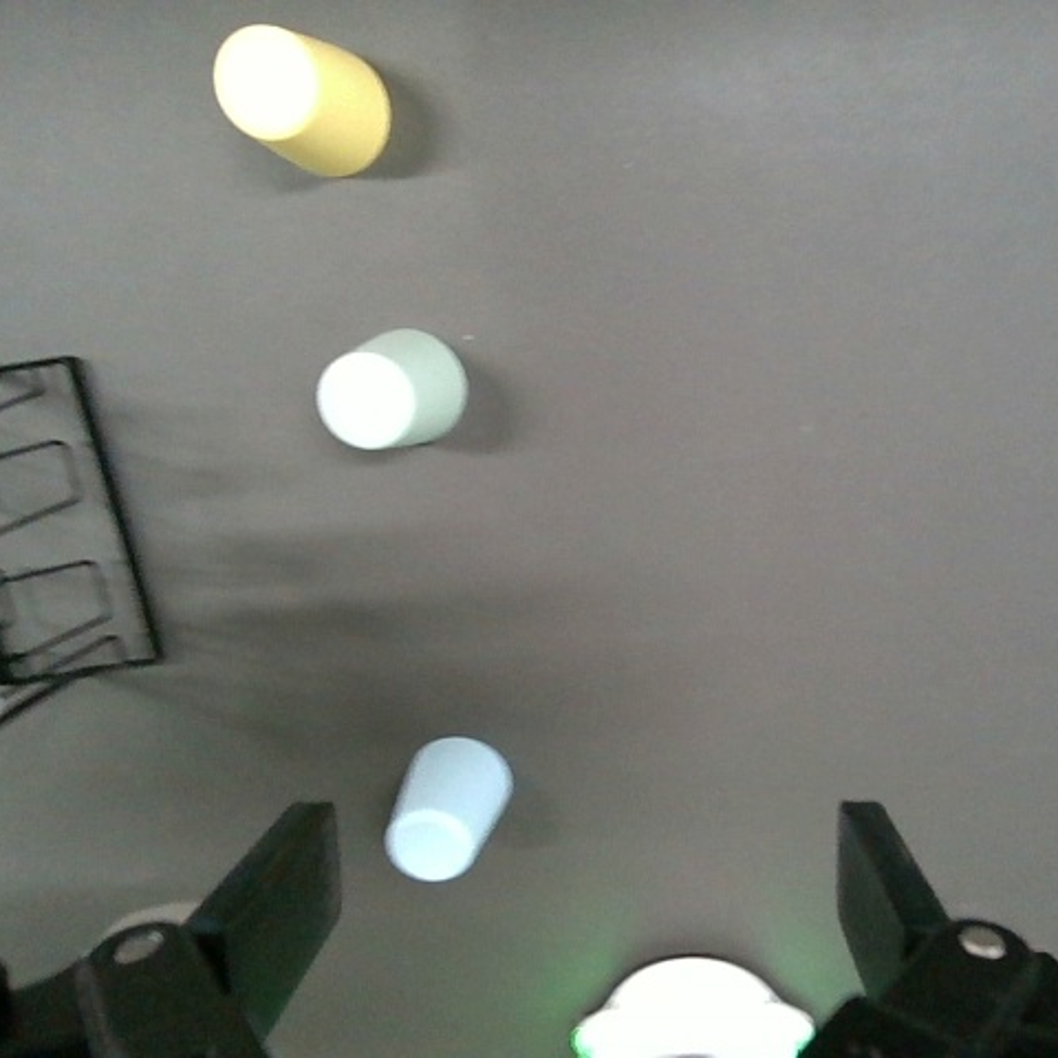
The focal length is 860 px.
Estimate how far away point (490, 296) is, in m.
0.55
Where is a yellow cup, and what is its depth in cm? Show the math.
Pixel: (292, 89)
Edges: (216, 55), (385, 140)
Size in the image = √((385 − 216)² + (140 − 55)²) = 189 px
True size ≈ 10.4 cm
Distance from the camera = focal length × true size ÷ size in the image = 860 × 10.4 ÷ 189 = 47.3 cm
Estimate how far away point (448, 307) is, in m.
0.56
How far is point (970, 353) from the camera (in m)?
0.55
